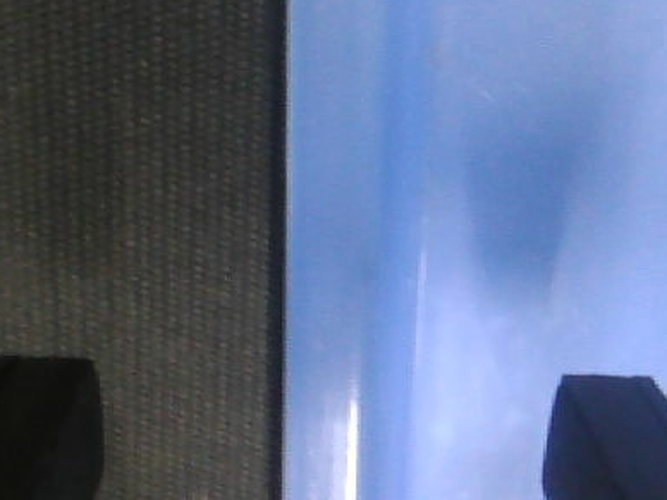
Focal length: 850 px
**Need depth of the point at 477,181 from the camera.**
0.150 metres

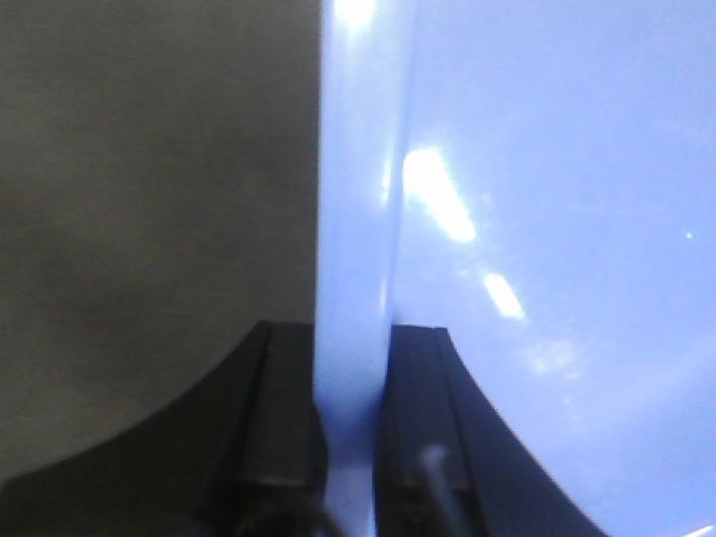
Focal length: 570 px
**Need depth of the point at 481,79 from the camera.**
0.145 metres

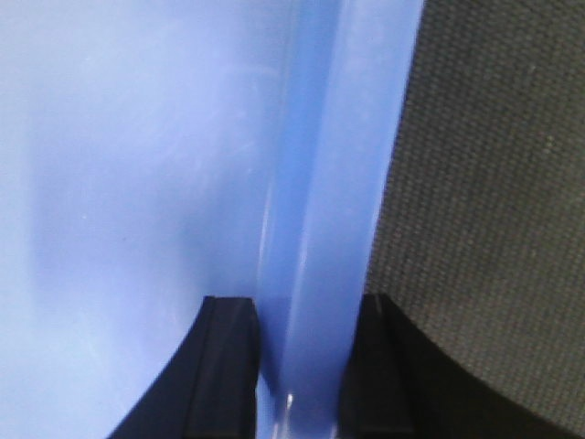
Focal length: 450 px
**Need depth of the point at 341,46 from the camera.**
0.077 metres

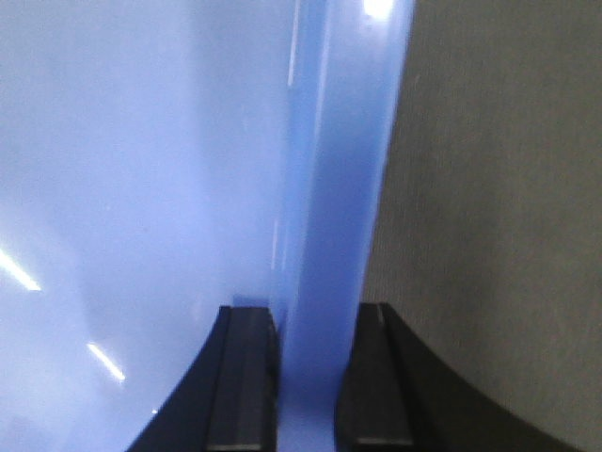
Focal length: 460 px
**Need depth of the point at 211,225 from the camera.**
0.139 metres

